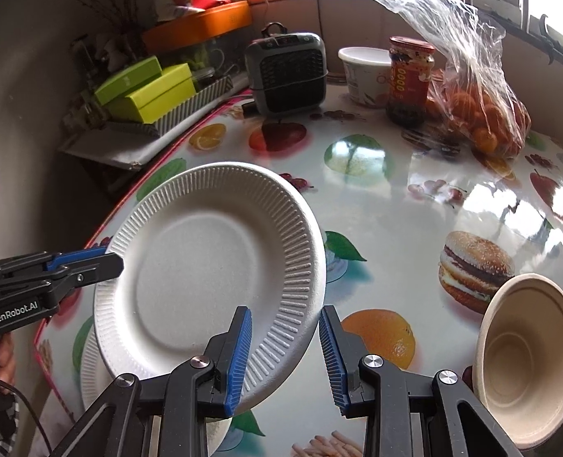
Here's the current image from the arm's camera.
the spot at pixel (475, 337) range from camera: 0.146 metres
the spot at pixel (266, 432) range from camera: 0.136 metres
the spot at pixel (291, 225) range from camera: 0.143 metres
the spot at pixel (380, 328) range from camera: 0.171 metres
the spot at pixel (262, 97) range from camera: 0.339 metres
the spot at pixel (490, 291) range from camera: 0.165 metres
